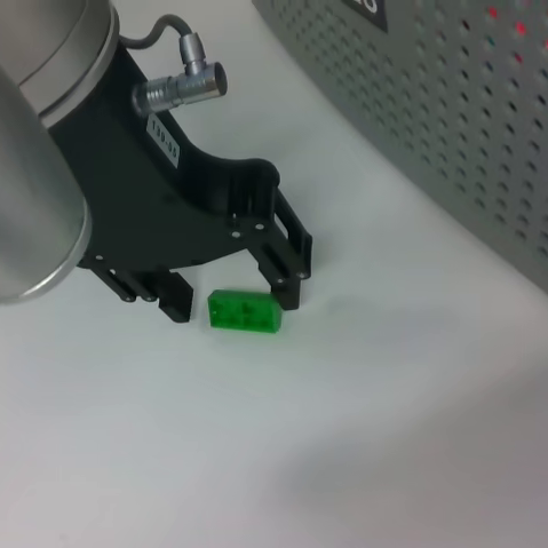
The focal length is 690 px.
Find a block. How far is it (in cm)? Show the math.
Pixel: (245, 314)
Edges: (209, 307), (282, 314)
Size in the image = √((282 − 209)² + (314 − 307)²) = 73 px
Real size ≈ 3.4 cm
Depth = focal length × real size / size in the image = 690 × 3.4 / 73 = 32.1 cm
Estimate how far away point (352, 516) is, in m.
0.266
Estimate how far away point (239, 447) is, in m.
0.294
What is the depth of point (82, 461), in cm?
31.4
